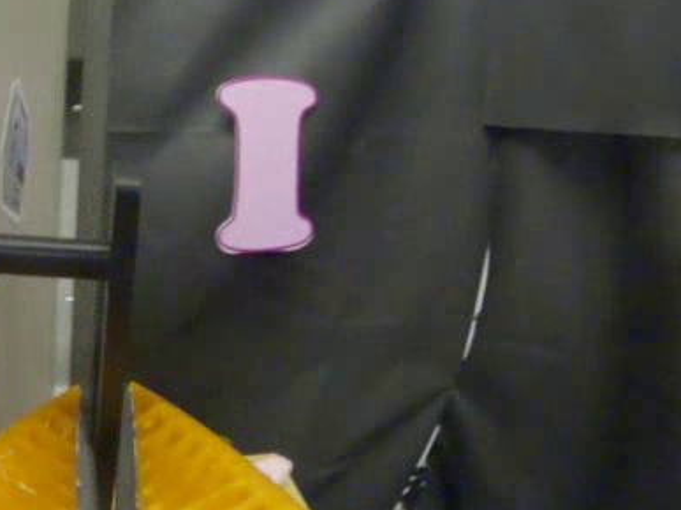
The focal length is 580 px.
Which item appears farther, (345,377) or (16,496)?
(345,377)

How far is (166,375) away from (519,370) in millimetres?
670

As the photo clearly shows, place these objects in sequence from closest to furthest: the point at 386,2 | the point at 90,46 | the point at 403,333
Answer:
the point at 90,46 < the point at 386,2 < the point at 403,333

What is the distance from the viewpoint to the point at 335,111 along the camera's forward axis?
3.067ft

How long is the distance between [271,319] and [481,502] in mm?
670

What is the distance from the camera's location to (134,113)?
79.9 centimetres

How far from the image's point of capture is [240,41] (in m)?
0.838

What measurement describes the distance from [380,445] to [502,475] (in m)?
0.297

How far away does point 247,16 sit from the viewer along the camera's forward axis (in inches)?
32.59

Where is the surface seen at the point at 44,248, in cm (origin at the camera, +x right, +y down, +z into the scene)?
(-6.4, 0.0, 11.2)

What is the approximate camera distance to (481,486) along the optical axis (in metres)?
1.102

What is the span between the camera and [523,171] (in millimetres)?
1024

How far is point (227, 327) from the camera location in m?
0.977

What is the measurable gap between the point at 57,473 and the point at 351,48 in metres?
0.937

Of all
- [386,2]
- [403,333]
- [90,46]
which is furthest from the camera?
[403,333]

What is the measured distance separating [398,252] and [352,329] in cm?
18.3

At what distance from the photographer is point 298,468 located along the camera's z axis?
115.8 cm

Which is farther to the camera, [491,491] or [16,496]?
[491,491]

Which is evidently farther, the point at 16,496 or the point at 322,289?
the point at 322,289

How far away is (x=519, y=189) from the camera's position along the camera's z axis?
103.8 centimetres

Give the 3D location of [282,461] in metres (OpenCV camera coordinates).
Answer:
(-0.061, 0.360, 0.828)

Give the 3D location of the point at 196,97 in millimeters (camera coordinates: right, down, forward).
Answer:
(-219, -281, 833)

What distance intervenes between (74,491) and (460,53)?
3.509 ft
